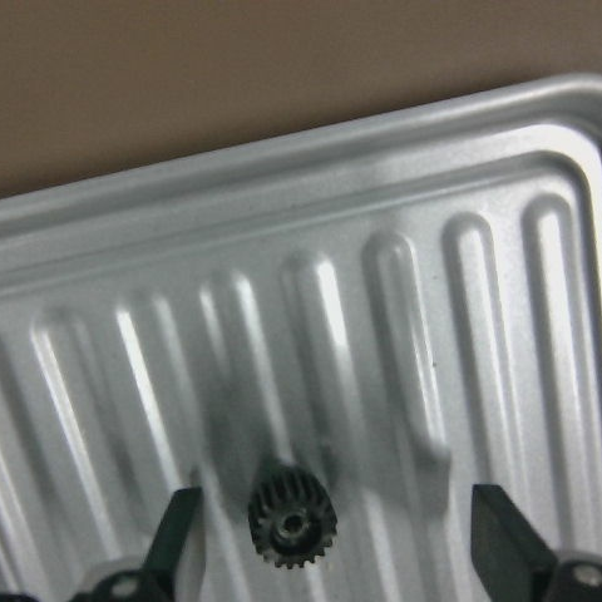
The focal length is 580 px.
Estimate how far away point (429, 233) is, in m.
0.144
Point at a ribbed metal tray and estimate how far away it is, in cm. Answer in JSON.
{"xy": [369, 301], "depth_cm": 14.6}
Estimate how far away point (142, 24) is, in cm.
13.0
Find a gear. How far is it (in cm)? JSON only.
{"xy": [291, 513], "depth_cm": 14.6}
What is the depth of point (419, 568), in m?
0.164
